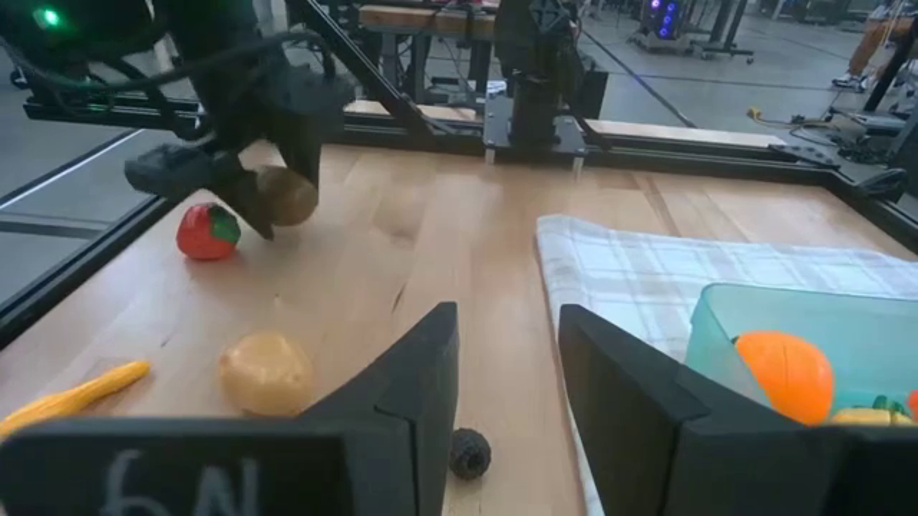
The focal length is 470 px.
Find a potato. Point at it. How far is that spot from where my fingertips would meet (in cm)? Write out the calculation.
Where the fingertips would meet: pixel (502, 332), depth ~ 10.9 cm
Potato: pixel (266, 366), depth ~ 24.2 cm
Forward = object depth - fingertip depth = 24.2 - 10.9 = 13.3 cm
Right of the fingertips ~ -11.0 cm
Down from the fingertips ~ 4.0 cm
Total distance = sqrt(forward**2 + right**2 + down**2) = sqrt(13.3**2 + (-11.0)**2 + 4.0**2) = 17.7 cm
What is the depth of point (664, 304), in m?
0.348
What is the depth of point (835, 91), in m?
3.866
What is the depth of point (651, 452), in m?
0.065
